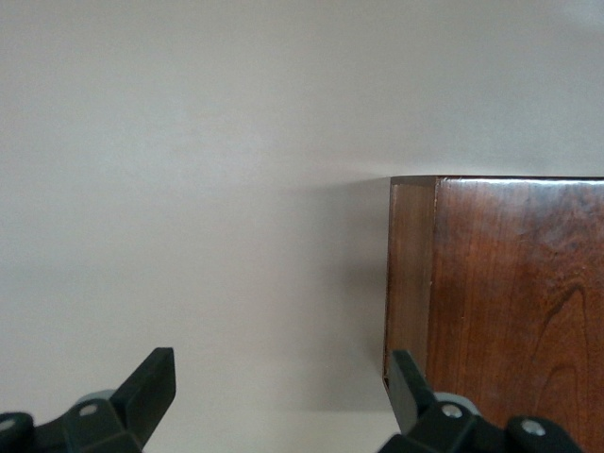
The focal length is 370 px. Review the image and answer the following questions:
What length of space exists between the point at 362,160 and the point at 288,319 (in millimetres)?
287

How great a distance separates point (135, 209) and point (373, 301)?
41.7 cm

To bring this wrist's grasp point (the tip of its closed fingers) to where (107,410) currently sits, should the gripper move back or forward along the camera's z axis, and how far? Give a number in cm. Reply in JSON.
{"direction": "back", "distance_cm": 5.5}

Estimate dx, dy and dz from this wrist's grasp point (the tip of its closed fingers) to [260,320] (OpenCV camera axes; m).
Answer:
(-0.065, 0.088, 0.449)

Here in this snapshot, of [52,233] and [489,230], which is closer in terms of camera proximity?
[489,230]

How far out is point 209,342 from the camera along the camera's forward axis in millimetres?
619

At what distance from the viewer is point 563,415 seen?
406 mm

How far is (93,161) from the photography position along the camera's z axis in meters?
0.581

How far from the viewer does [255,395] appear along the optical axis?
2.072ft

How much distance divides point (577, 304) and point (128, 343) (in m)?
0.646

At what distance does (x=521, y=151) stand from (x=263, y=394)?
583mm

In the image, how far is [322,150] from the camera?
57.5cm

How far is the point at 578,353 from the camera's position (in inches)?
15.57

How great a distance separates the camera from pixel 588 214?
374 millimetres

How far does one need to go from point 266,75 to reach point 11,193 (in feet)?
1.494

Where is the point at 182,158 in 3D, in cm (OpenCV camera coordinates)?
(-19.4, -11.5, 57.8)

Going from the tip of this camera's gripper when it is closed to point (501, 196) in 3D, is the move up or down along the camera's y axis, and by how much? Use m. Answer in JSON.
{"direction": "up", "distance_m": 0.097}

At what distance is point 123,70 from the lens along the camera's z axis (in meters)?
0.562

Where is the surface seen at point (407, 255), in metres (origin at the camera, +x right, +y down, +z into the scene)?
(0.133, 0.032, 0.477)

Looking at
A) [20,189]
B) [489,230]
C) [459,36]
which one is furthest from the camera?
[20,189]

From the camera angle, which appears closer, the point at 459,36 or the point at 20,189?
the point at 459,36

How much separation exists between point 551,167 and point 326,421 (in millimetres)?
564

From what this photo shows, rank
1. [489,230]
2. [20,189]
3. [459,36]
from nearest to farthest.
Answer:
[489,230]
[459,36]
[20,189]

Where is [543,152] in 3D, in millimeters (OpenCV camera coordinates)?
(376, -123, 573)

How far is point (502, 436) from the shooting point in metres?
0.100

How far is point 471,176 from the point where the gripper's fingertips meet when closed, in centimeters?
30.5

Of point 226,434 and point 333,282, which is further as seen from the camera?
point 226,434
